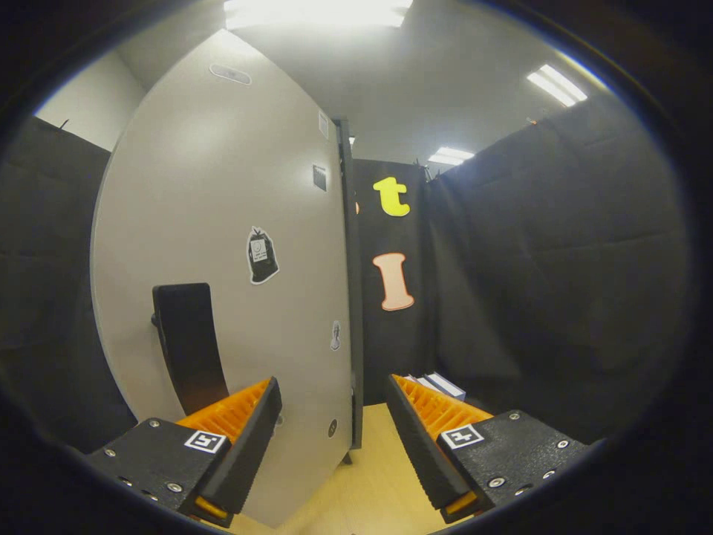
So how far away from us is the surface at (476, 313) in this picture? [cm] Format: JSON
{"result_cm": 94.8}

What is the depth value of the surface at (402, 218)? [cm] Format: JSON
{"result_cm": 110.1}

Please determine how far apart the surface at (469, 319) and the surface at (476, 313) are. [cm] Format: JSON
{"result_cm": 4.5}

